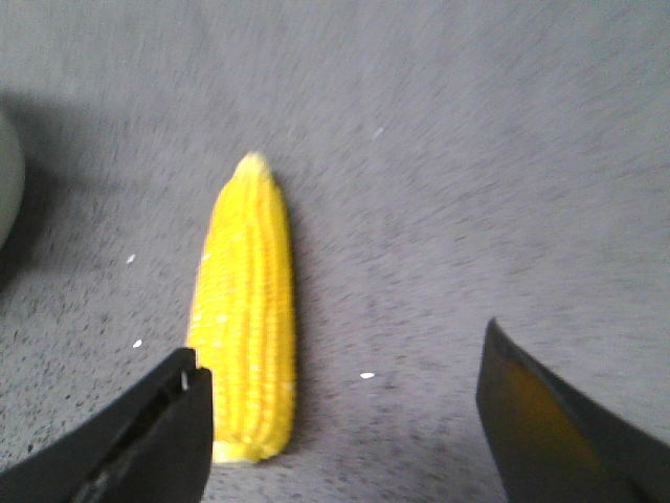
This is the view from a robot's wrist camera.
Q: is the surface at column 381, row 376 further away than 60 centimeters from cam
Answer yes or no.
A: no
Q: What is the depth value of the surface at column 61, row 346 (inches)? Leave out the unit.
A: 11
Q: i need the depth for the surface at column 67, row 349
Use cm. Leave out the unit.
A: 29
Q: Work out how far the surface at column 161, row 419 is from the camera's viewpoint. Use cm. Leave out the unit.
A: 9
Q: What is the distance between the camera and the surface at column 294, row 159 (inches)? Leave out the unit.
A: 14
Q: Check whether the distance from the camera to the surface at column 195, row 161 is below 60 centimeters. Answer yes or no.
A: yes
